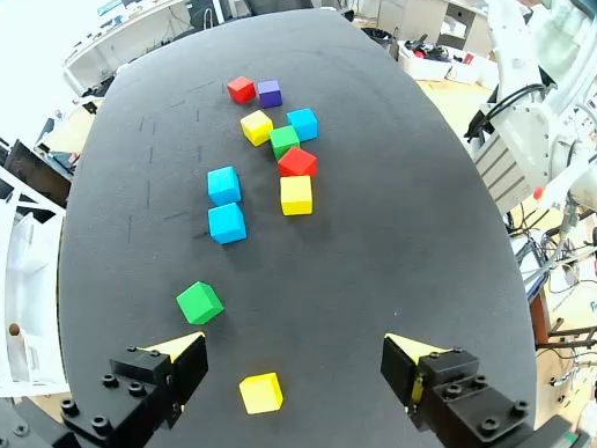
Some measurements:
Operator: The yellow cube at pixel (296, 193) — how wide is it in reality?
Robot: around 3.1 centimeters
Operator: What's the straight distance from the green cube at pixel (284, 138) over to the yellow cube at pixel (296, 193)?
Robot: around 7.7 centimeters
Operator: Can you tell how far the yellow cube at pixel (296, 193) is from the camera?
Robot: around 23.6 centimeters
